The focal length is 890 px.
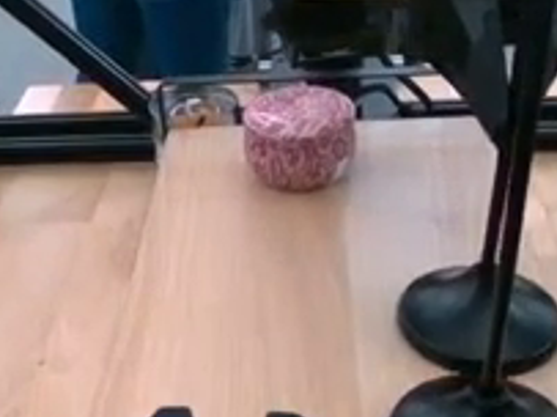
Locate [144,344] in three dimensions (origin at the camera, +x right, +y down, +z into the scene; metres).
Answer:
(-0.061, 0.061, 0.395)

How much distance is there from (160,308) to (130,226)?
1.139 ft

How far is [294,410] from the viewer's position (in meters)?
0.357

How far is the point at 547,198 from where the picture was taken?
30.43 inches

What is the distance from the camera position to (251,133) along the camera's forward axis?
510mm

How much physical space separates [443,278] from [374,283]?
3.6cm

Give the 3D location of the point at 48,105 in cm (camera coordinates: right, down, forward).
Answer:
(-25.5, -11.3, 96.8)

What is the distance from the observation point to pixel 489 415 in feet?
1.110

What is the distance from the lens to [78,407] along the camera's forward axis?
56.4 cm

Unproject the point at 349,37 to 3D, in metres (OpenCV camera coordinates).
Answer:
(0.030, -0.076, 0.420)

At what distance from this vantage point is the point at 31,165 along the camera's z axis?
856 millimetres

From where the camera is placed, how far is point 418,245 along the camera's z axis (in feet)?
1.494

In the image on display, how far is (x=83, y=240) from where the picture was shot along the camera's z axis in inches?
28.98

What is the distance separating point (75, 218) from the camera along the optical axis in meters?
0.767
